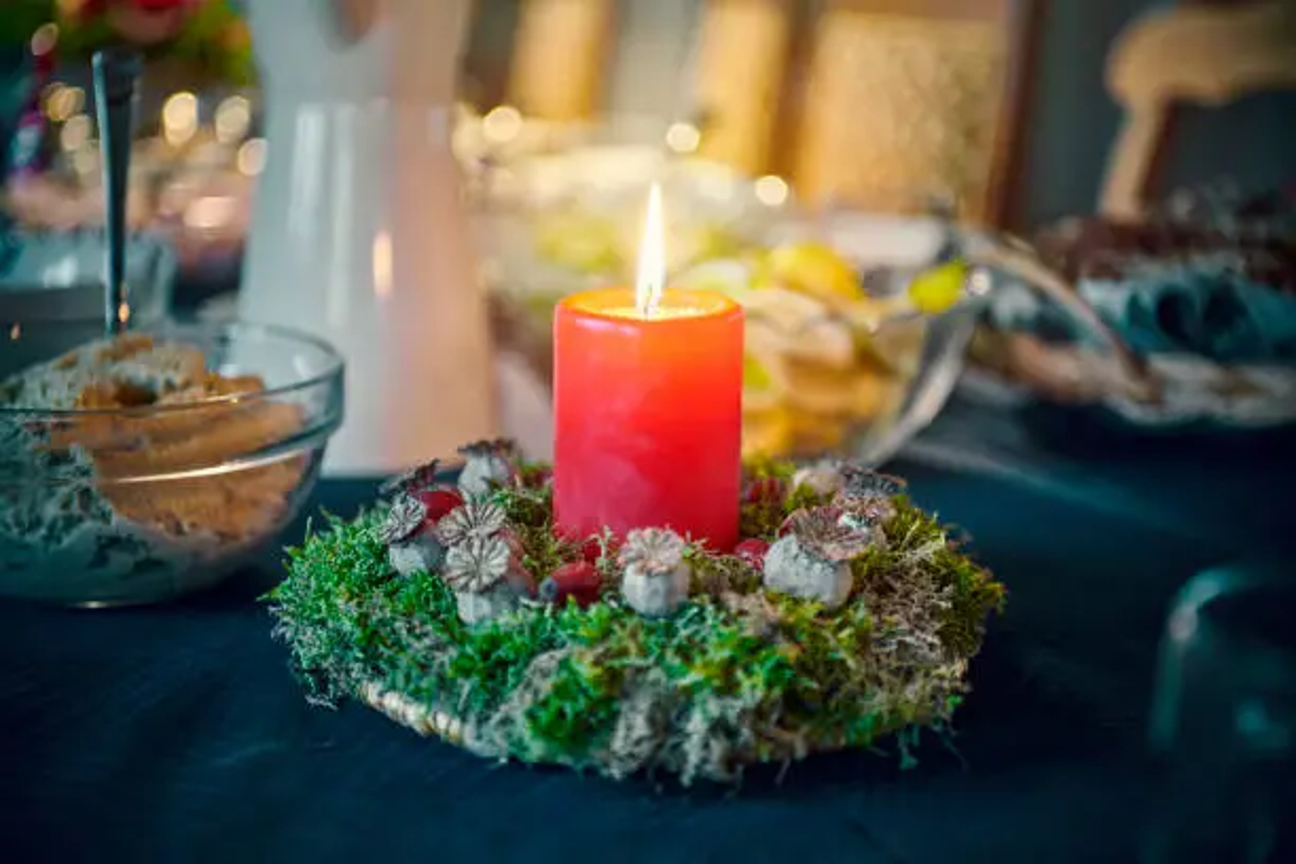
Operator: If I'm looking through this camera, how far away is the dried seed pod @ (x=826, y=534)?
[A] 772 millimetres [B] 1307 millimetres [C] 455 millimetres [D] 269 millimetres
Robot: A
Operator: To grasp the red candle, what opening width is needed?
[A] 137 millimetres [B] 70 millimetres
Robot: B
Operator: Could you tell me how long the candle wreath is in the real world?
[A] 117 millimetres [B] 548 millimetres [C] 253 millimetres
Robot: C
Operator: Which is farther away in this picture, the candle wreath or the yellow fruit slice @ (x=814, y=272)?
[A] the yellow fruit slice [B] the candle wreath
Robot: A
Operator: What depth would a depth sensor at the camera report for the red candle?
[A] 201 millimetres [B] 791 millimetres [C] 101 millimetres [D] 399 millimetres
Robot: B
